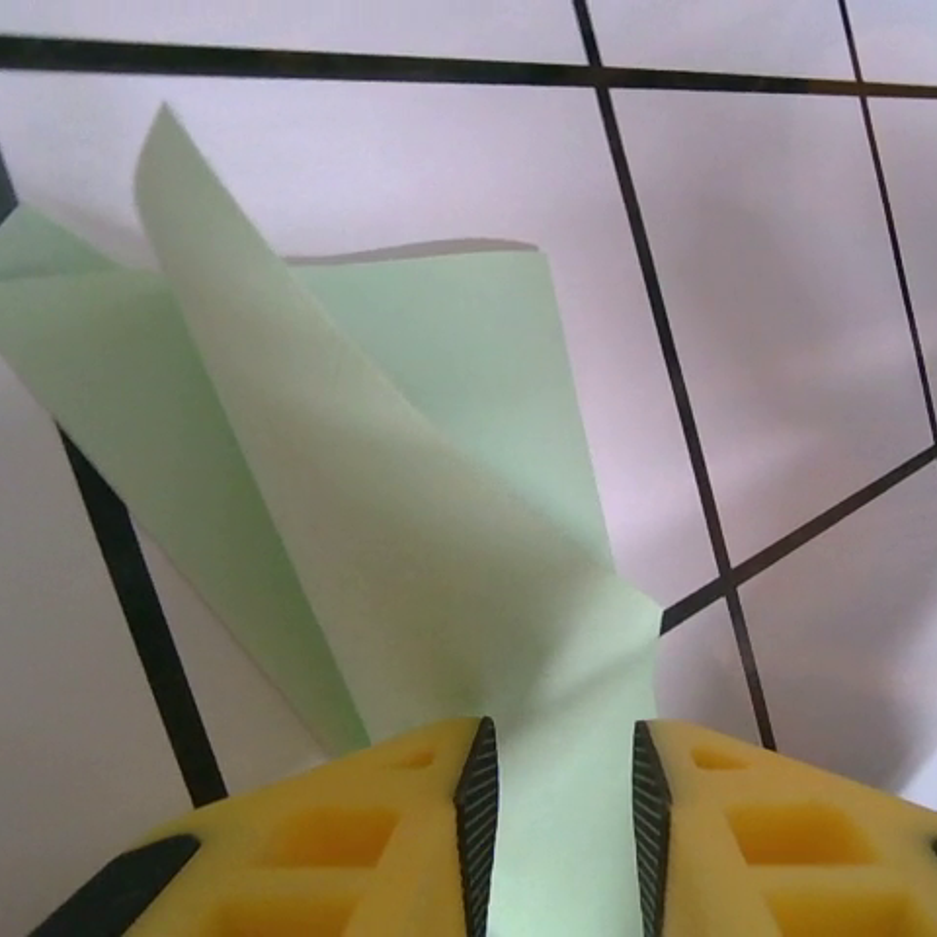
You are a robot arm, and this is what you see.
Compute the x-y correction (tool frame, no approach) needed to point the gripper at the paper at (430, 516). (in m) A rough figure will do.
0.02 left; 0.02 up
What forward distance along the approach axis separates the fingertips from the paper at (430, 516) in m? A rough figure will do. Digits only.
0.03
